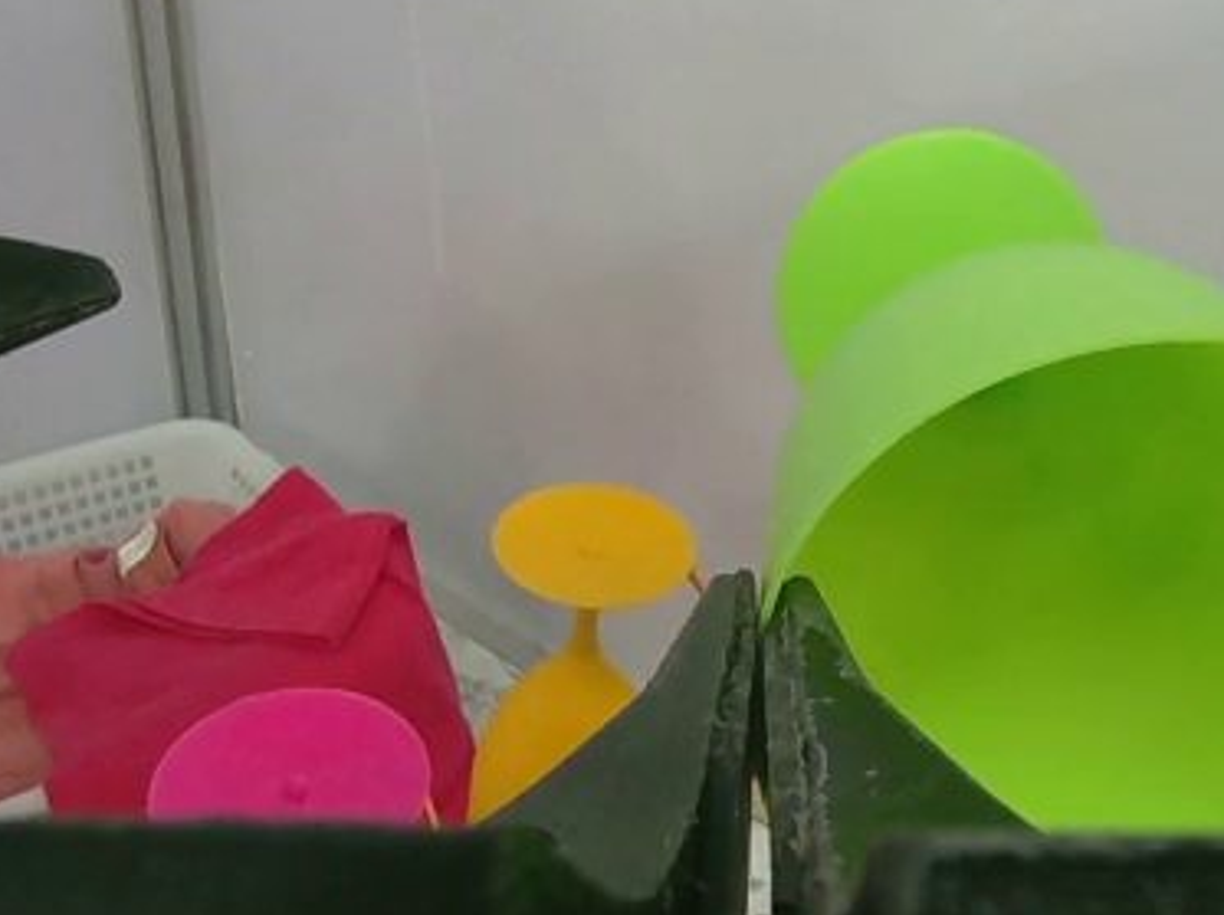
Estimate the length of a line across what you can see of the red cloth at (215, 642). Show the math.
Real size ~ 22.7 cm
Edges: (21, 639), (441, 647)
Size in the image = sqrt((441 - 21)**2 + (647 - 639)**2) = 420 px
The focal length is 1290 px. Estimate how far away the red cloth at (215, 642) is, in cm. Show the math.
Depth = focal length * real size / size in the image = 1290 * 22.7 / 420 = 69.7 cm
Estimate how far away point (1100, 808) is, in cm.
17.0
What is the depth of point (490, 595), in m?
0.858
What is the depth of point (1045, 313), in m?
0.141
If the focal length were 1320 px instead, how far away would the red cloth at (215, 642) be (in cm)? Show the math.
Depth = focal length * real size / size in the image = 1320 * 22.7 / 420 = 71.3 cm
